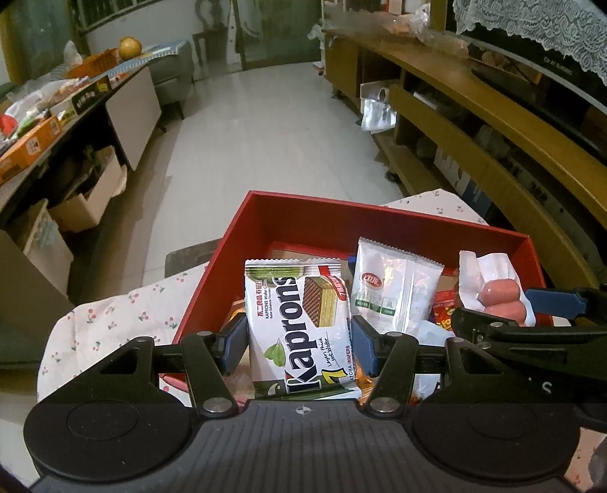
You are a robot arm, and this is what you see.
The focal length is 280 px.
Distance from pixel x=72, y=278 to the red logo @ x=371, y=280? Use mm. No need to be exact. roughly 660 mm
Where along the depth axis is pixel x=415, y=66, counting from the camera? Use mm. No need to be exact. roughly 467 mm
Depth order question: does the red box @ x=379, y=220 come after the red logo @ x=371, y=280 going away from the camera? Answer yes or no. yes
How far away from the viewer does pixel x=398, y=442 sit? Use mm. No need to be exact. roughly 47 mm
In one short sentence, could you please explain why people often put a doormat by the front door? It lets people wipe dirt and water off their shoes before coming inside.
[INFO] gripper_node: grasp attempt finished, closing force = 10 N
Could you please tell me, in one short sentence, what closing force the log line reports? The log line reports a closing force of 10 N.
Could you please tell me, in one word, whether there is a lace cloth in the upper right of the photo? Yes
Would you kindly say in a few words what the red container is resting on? A floral-patterned cloth
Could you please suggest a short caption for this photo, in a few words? Gripper reaching for a packaged snack
